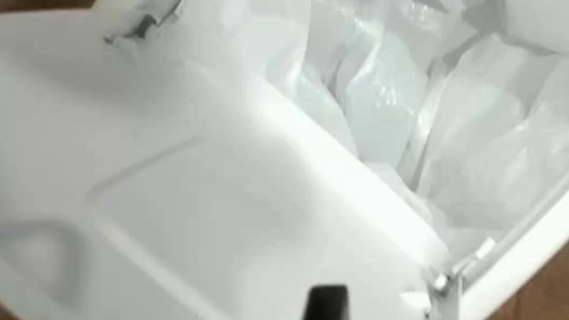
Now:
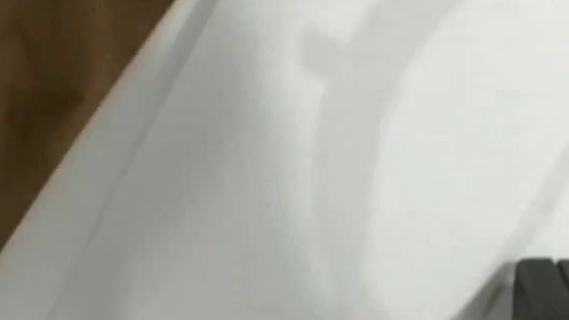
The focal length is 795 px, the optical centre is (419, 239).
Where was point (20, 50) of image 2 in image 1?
out of view
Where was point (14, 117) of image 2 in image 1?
out of view
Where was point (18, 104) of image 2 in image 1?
out of view
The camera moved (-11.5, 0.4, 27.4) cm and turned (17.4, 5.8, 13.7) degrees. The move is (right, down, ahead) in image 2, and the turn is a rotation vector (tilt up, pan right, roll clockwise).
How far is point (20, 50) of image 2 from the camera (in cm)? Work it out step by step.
In image 1: out of view, so can't triangulate
Estimated depth ≈ 79.3 cm
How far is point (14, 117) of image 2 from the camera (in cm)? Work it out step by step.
In image 1: out of view, so can't triangulate
Estimated depth ≈ 78.4 cm
